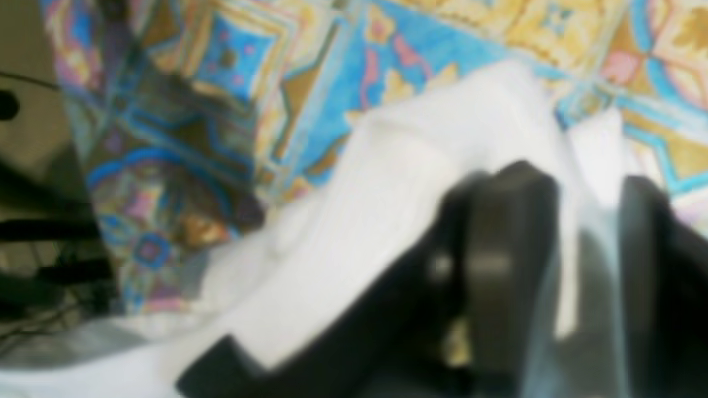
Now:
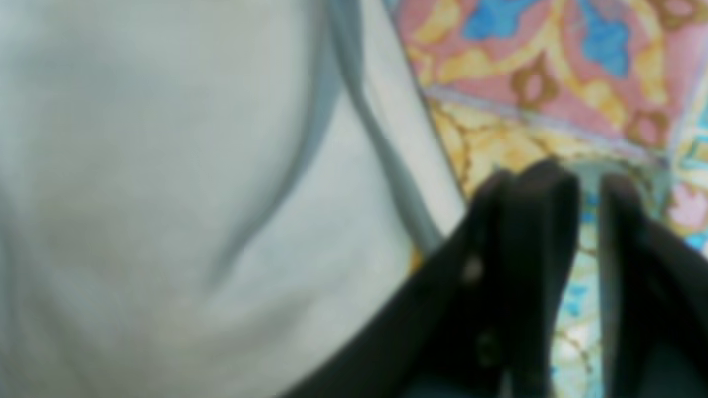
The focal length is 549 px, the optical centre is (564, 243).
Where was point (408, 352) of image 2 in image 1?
on the gripper
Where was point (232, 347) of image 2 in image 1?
out of view
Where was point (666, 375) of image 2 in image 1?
on the gripper
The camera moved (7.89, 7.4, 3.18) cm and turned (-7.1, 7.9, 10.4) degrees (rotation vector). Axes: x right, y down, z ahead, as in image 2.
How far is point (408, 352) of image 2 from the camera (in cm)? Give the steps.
Same point in image 1: it moves with the camera, so can't triangulate
Depth ≈ 7.1 cm
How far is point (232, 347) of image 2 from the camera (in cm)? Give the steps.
Same point in image 1: out of view, so can't triangulate
Depth ≈ 16.1 cm
